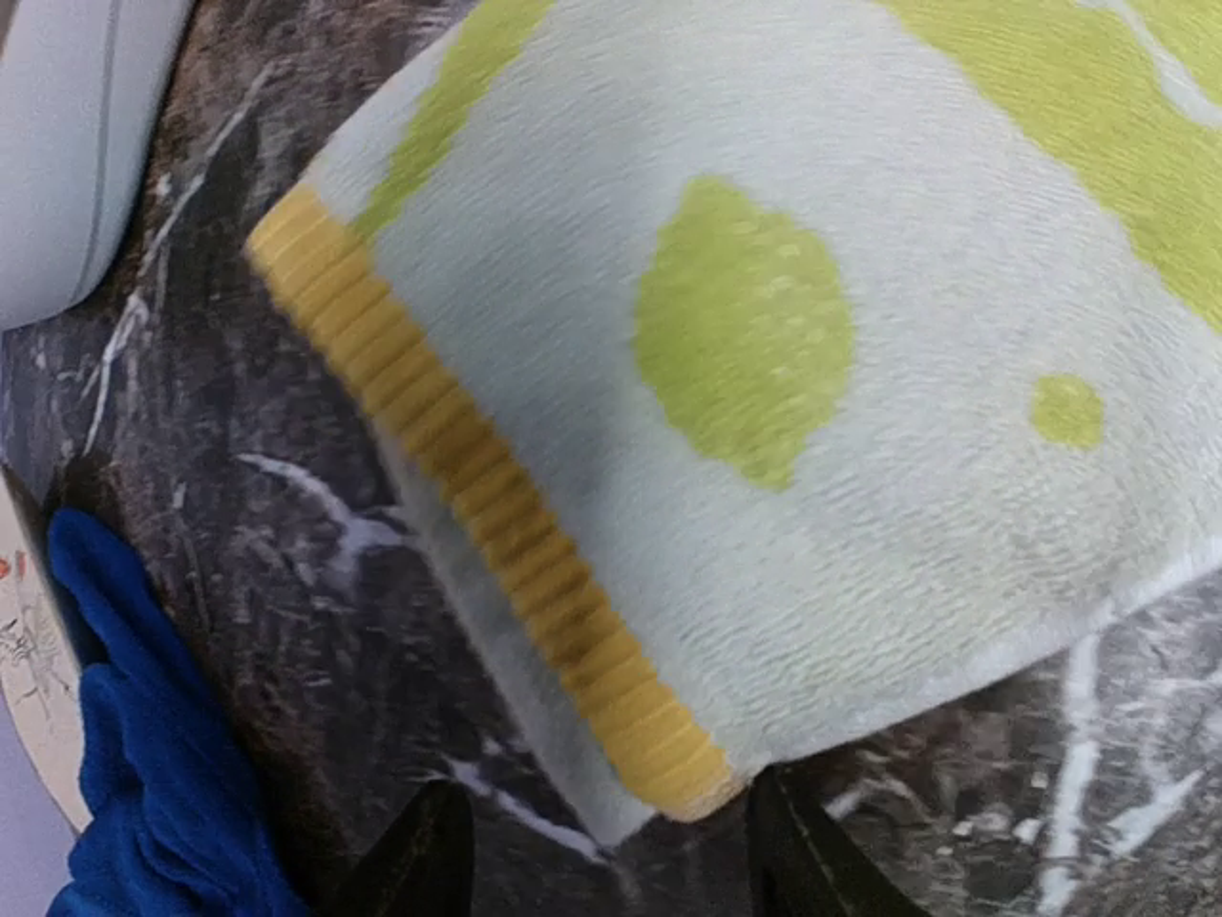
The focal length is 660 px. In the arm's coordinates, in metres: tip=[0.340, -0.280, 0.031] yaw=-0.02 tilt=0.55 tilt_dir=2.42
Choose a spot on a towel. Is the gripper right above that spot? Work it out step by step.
Towel: at (774, 339)
Where the gripper would land: (655, 753)
Offset right in the image ≈ 0.022 m
Offset up in the image ≈ 0.070 m
Image right, in the arm's axes = (cos(yaw), sin(yaw)) = (cos(-0.02), sin(-0.02)) = (1.000, -0.020)
Image up, in the arm's axes = (-sin(yaw), cos(yaw)) = (0.020, 1.000)
Move = offset right · image right + offset up · image up = 0.022 · (1.000, -0.020) + 0.070 · (0.020, 1.000) = (0.023, 0.070) m
New position = tip + move = (0.340, -0.280) + (0.023, 0.070) = (0.363, -0.210) m
Length of the move = √(0.023² + 0.070²) = 0.074 m
Lined up (within 0.02 m)? 0.074 ≥ 0.02, so no
